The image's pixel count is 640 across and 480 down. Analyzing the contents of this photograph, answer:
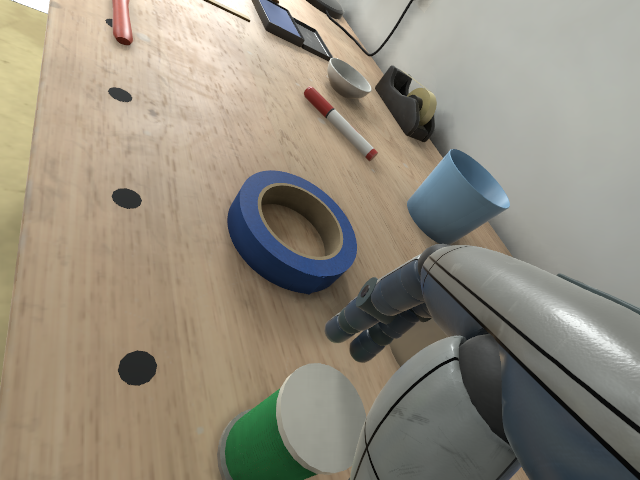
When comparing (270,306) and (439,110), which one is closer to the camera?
(270,306)

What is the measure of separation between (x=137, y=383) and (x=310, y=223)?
0.20 m

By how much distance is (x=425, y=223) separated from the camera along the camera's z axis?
46.4 cm

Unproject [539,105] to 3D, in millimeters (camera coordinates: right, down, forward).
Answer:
(349, -214, 584)

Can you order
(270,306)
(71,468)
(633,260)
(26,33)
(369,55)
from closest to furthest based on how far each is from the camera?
(71,468) < (270,306) < (633,260) < (369,55) < (26,33)

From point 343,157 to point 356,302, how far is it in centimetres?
33.7

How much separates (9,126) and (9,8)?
0.78 metres

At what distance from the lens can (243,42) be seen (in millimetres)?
526

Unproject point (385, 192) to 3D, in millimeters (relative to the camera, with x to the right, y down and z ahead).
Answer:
(86, -62, 481)

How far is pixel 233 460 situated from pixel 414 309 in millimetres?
114

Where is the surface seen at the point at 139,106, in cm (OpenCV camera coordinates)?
(-15.7, -11.6, 32.0)

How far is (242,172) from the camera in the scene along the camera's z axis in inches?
13.48

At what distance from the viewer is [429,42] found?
2.510 feet

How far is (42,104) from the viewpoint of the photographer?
0.867 feet

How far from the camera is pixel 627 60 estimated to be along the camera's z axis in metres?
0.50

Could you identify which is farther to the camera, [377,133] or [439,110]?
[439,110]

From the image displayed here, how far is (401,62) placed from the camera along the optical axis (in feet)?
2.70

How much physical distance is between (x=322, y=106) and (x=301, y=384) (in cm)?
43.0

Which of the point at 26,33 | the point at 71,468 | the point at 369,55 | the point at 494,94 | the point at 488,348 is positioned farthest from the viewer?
the point at 26,33

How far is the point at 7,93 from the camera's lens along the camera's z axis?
132.7cm

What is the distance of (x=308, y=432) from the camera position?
0.485 feet

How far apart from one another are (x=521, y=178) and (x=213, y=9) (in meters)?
0.54

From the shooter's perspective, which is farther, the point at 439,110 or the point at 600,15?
the point at 439,110
